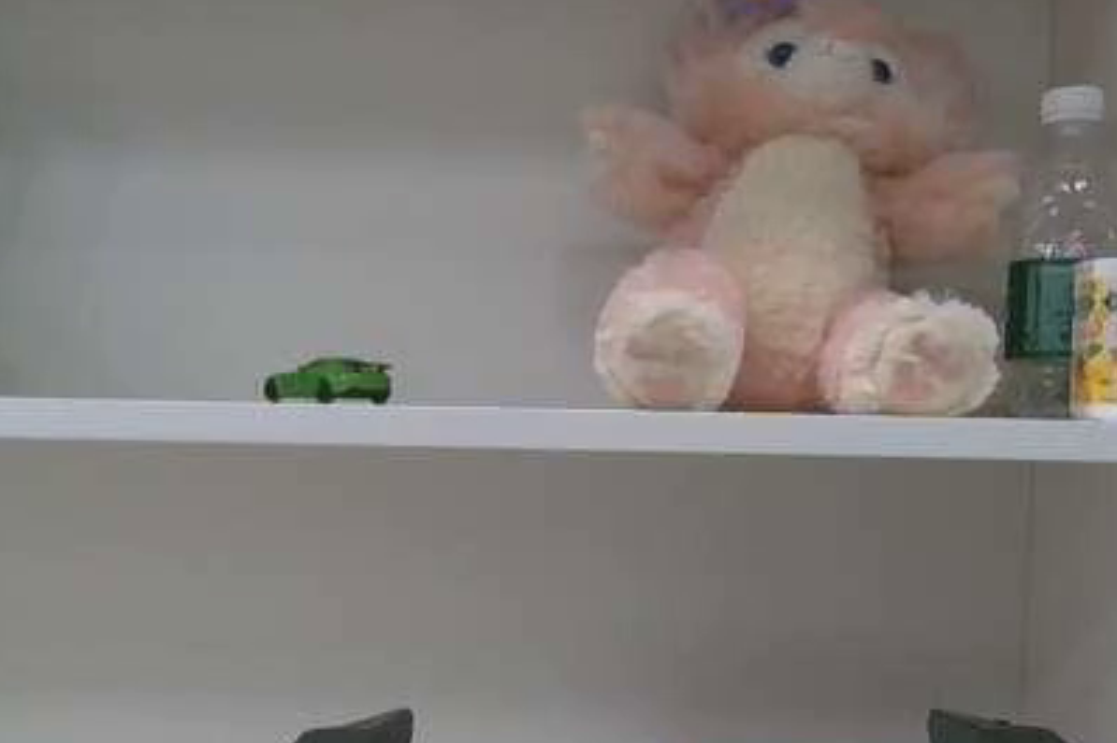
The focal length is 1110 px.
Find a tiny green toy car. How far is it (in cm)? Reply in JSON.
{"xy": [321, 379], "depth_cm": 58.4}
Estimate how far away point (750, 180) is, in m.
0.615
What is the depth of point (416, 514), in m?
0.740
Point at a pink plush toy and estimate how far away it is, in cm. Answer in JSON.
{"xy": [809, 166], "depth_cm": 60.8}
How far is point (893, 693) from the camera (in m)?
0.749
